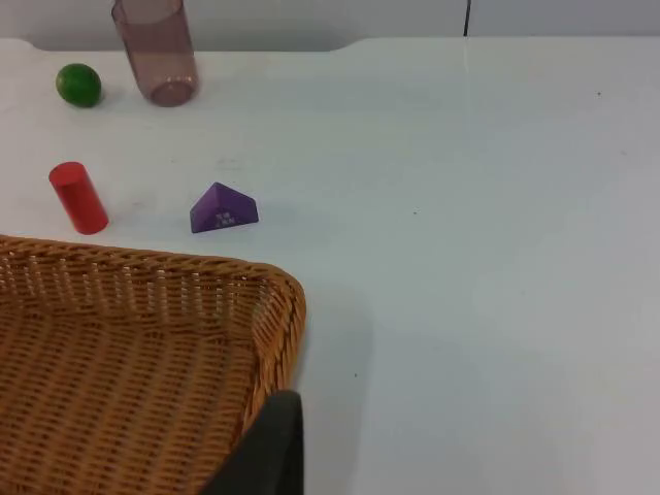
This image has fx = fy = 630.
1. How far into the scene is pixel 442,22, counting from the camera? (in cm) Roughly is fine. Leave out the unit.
73
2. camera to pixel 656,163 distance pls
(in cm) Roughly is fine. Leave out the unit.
57
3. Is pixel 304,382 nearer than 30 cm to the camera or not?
no
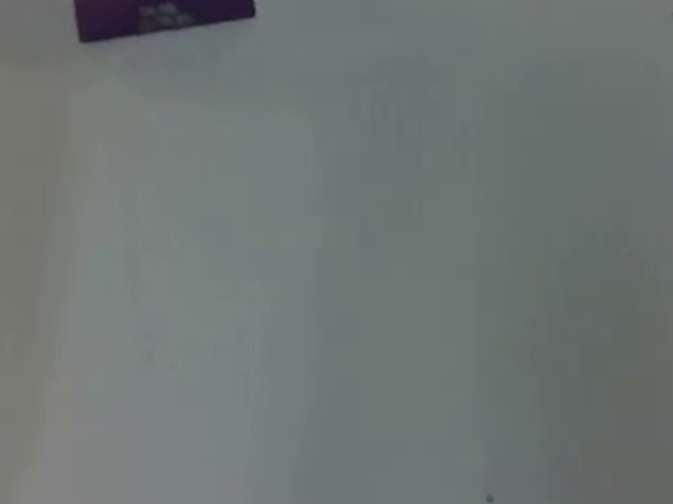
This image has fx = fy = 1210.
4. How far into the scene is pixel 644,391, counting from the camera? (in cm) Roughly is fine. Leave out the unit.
36
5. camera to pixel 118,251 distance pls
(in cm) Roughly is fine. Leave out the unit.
39
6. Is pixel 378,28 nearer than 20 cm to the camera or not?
no
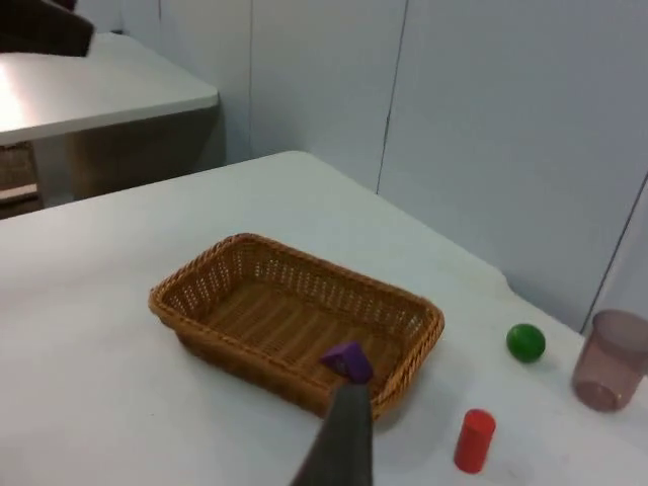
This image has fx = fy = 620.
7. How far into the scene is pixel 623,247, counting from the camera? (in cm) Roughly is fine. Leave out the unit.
75
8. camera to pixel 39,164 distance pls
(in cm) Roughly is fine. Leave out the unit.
127
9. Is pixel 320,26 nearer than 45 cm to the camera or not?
no
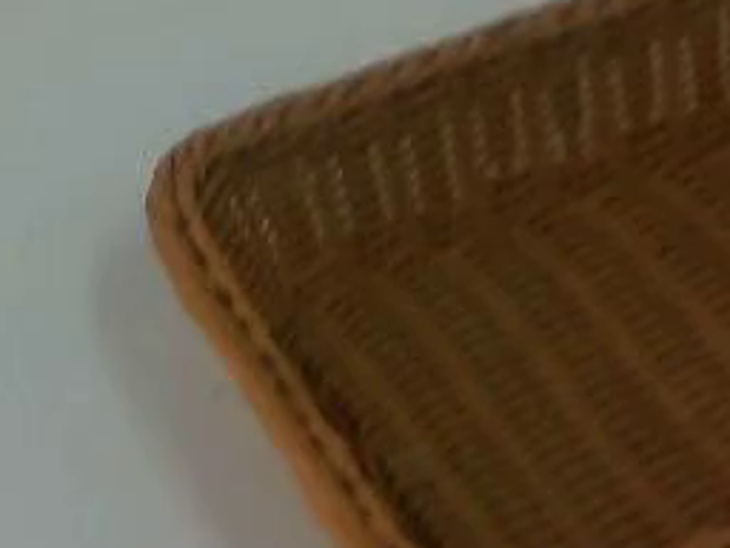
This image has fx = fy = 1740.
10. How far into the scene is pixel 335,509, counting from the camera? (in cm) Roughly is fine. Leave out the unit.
43
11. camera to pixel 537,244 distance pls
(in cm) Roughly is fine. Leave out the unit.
56
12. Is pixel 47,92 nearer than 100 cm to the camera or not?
yes
